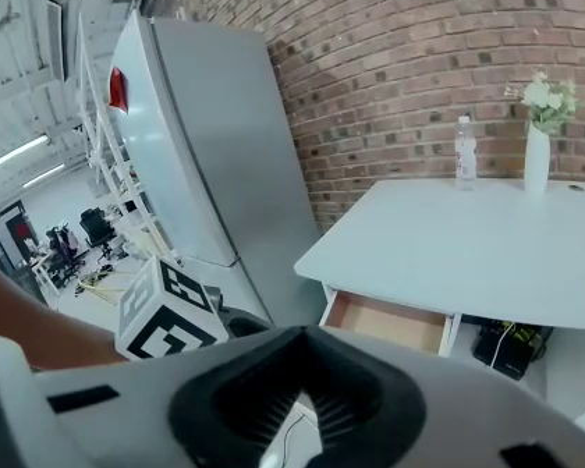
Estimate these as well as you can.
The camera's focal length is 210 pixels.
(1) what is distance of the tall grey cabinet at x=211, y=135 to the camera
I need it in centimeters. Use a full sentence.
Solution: The tall grey cabinet at x=211, y=135 sits 58.7 cm from the camera.
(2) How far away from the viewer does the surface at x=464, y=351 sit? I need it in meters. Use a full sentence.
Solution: In this image, the depth of the surface at x=464, y=351 is roughly 0.713 m.
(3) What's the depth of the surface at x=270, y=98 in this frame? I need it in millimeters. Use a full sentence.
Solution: The camera sees the surface at x=270, y=98 at a depth of 759 mm.
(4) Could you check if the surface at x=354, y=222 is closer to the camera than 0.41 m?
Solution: No.
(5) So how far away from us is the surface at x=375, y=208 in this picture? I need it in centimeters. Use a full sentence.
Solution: The z-distance from the camera to the surface at x=375, y=208 is 60.6 cm.
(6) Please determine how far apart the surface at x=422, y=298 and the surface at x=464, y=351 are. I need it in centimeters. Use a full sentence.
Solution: From the surface at x=422, y=298 to the surface at x=464, y=351 it is 83.0 cm.
